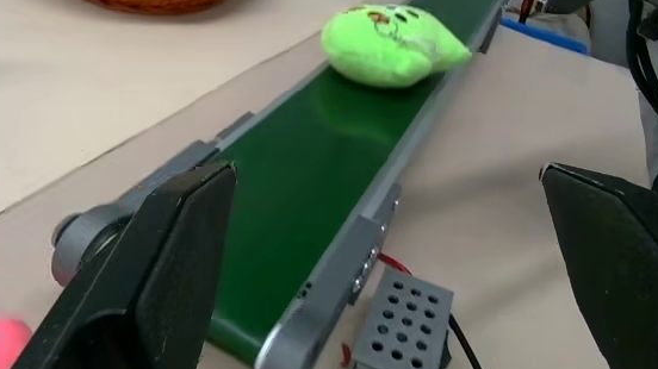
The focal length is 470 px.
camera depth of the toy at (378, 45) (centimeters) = 31.2
